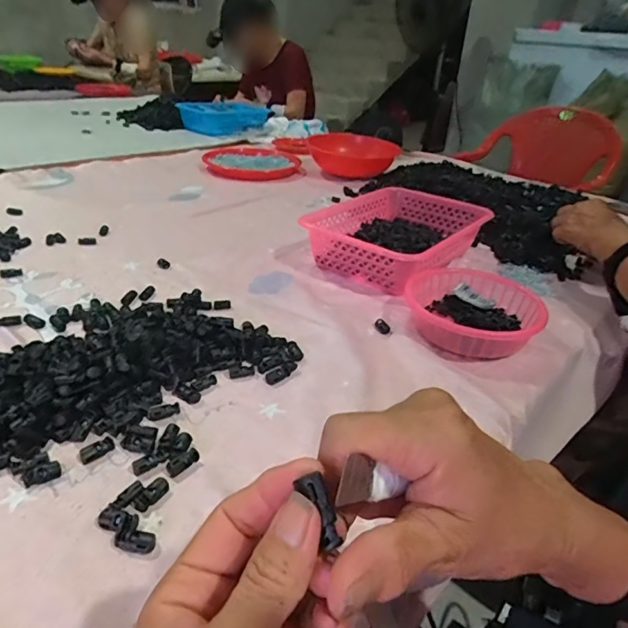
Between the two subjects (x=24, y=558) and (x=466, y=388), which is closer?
(x=24, y=558)

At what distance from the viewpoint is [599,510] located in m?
0.25

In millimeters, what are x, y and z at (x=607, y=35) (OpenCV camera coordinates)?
(1139, -1079, 1873)

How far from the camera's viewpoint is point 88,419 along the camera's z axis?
42.8 centimetres

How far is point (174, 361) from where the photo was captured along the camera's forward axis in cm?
49.7

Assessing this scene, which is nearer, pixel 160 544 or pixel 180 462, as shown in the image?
pixel 160 544

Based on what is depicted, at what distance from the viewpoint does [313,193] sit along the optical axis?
105.3 cm

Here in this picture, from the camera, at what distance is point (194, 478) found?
397 mm

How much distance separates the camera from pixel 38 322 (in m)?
0.57

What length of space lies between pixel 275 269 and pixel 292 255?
0.06 metres

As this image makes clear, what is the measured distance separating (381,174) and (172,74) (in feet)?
5.17

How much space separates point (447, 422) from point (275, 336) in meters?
0.39

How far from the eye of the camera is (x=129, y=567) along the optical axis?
1.086 feet

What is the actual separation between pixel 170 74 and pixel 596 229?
7.053 ft

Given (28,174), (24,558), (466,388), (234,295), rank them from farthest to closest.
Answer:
(28,174), (234,295), (466,388), (24,558)

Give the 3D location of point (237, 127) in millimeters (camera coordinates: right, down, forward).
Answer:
(-235, -569, 1475)

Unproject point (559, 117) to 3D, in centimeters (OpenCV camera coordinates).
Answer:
(72.0, -57.6, 141.6)

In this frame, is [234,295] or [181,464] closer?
[181,464]

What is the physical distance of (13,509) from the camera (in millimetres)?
362

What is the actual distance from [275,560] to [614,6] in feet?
7.92

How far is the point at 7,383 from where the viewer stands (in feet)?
1.43

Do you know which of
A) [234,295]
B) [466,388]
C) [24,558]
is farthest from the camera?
[234,295]

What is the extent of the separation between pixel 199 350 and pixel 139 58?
209.3 centimetres
